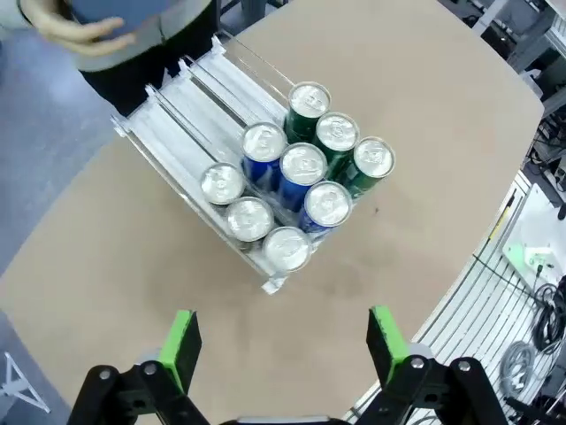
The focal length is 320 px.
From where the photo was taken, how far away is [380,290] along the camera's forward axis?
1.564 feet

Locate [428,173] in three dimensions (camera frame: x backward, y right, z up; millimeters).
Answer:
(-519, 254, 73)

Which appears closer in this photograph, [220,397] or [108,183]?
[220,397]

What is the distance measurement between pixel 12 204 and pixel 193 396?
1649 millimetres

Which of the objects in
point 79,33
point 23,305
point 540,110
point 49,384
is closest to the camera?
point 79,33

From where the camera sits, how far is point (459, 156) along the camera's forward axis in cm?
53.2

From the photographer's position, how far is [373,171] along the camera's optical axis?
1.177 feet

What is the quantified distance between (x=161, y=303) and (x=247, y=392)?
0.19m

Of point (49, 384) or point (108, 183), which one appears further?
point (49, 384)

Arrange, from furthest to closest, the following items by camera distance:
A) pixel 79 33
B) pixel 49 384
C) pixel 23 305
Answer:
pixel 49 384, pixel 23 305, pixel 79 33

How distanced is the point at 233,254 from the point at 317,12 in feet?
1.68

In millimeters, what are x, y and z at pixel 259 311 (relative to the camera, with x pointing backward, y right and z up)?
(-460, -37, -143)

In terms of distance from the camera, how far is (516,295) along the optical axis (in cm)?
62.9

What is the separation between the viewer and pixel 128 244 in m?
0.46

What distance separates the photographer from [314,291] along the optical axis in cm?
47.0

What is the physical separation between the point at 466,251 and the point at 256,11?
4.490 feet

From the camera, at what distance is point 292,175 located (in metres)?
0.35

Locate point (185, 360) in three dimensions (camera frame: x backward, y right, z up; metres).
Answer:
(-0.113, -0.039, -0.057)

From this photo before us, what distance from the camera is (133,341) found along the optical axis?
1.429 feet

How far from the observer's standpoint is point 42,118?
141.1cm

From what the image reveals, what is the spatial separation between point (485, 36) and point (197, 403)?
103.73 inches

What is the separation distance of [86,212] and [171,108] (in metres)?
0.23

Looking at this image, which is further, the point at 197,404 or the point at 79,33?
the point at 197,404
